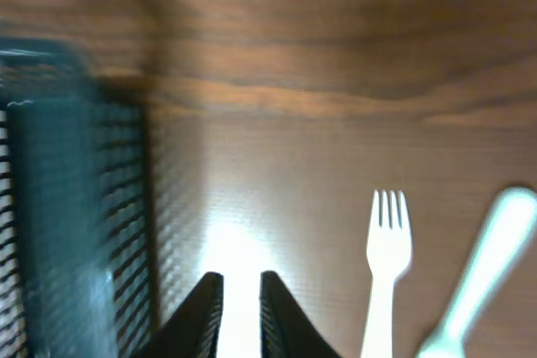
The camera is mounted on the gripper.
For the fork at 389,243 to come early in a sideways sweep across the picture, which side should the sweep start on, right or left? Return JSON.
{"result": "right"}
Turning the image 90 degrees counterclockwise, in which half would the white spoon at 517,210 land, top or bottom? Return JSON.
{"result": "top"}
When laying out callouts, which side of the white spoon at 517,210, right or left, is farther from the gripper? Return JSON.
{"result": "right"}
